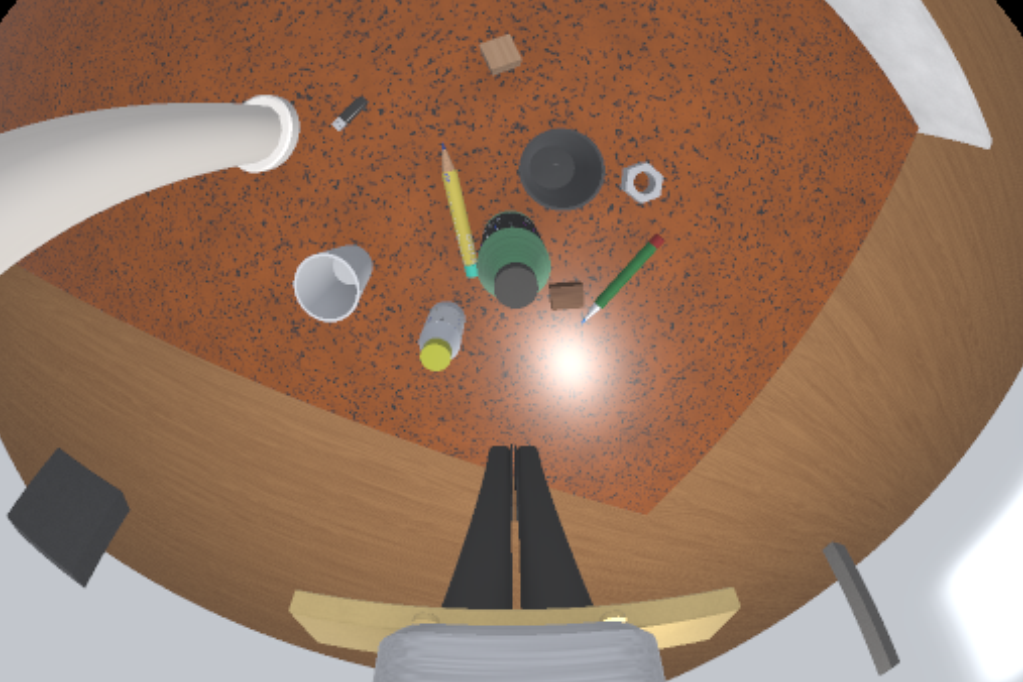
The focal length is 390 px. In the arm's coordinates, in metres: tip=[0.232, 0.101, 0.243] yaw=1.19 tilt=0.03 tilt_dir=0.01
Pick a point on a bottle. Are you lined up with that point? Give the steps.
Bottle: pixel (513, 249)
Where the gripper would land: (506, 282)
Offset right in the picture ≈ 0.004 m
Offset up in the picture ≈ 0.016 m
Picture right, in the arm's axes = (cos(yaw), sin(yaw)) = (cos(1.19), sin(1.19)) = (0.372, 0.928)
Picture up, in the arm's axes = (-sin(yaw), cos(yaw)) = (-0.928, 0.372)
Move = offset right × picture right + offset up × picture up = 0.004 × (0.372, 0.928) + 0.016 × (-0.928, 0.372) = (-0.013, 0.010) m
Goal = tip + move = (0.232, 0.101) + (-0.013, 0.010) = (0.219, 0.111) m
Distance to move = √((-0.013)² + 0.010²) = 0.016 m
Lined up (within 0.02 m)? 0.016 < 0.02, so yes
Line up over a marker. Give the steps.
Marker: pixel (459, 214)
Where the gripper would land: (506, 282)
Offset right in the picture ≈ -0.047 m
Offset up in the picture ≈ 0.023 m
Picture right, in the arm's axes = (cos(yaw), sin(yaw)) = (cos(1.19), sin(1.19)) = (0.372, 0.928)
Picture up, in the arm's axes = (-sin(yaw), cos(yaw)) = (-0.928, 0.372)
Move = offset right × picture right + offset up × picture up = -0.047 × (0.372, 0.928) + 0.023 × (-0.928, 0.372) = (-0.039, -0.035) m
Goal = tip + move = (0.232, 0.101) + (-0.039, -0.035) = (0.193, 0.066) m
Distance to move = √((-0.039)² + (-0.035)²) = 0.052 m
Lined up already (within 0.02 m)? 0.052 ≥ 0.02, so no
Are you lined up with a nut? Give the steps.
Nut: pixel (648, 190)
Where the gripper would land: (506, 282)
Offset right in the picture ≈ 0.151 m
Offset up in the picture ≈ 0.059 m
Picture right, in the arm's axes = (cos(yaw), sin(yaw)) = (cos(1.19), sin(1.19)) = (0.372, 0.928)
Picture up, in the arm's axes = (-sin(yaw), cos(yaw)) = (-0.928, 0.372)
Move = offset right × picture right + offset up × picture up = 0.151 × (0.372, 0.928) + 0.059 × (-0.928, 0.372) = (0.001, 0.162) m
Goal = tip + move = (0.232, 0.101) + (0.001, 0.162) = (0.233, 0.263) m
Distance to move = √(0.001² + 0.162²) = 0.162 m
Lined up (within 0.02 m)? 0.162 ≥ 0.02, so no
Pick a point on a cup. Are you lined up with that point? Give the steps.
Cup: pixel (561, 170)
Where the gripper would land: (506, 282)
Offset right in the picture ≈ 0.058 m
Offset up in the picture ≈ 0.072 m
Picture right, in the arm's axes = (cos(yaw), sin(yaw)) = (cos(1.19), sin(1.19)) = (0.372, 0.928)
Picture up, in the arm's axes = (-sin(yaw), cos(yaw)) = (-0.928, 0.372)
Move = offset right × picture right + offset up × picture up = 0.058 × (0.372, 0.928) + 0.072 × (-0.928, 0.372) = (-0.045, 0.081) m
Goal = tip + move = (0.232, 0.101) + (-0.045, 0.081) = (0.187, 0.182) m
Distance to move = √((-0.045)² + 0.081²) = 0.093 m
Lined up (within 0.02 m)? 0.093 ≥ 0.02, so no
